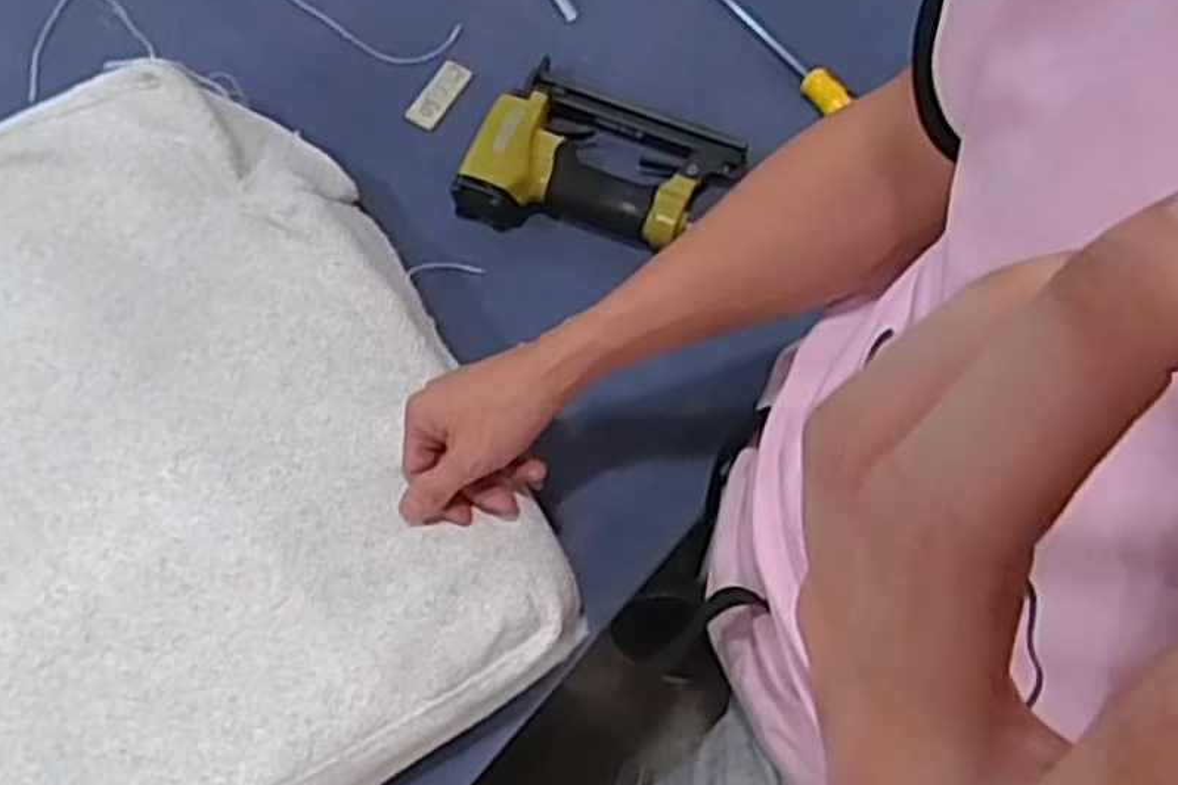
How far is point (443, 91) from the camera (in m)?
0.82
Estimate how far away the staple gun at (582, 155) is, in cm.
77.5
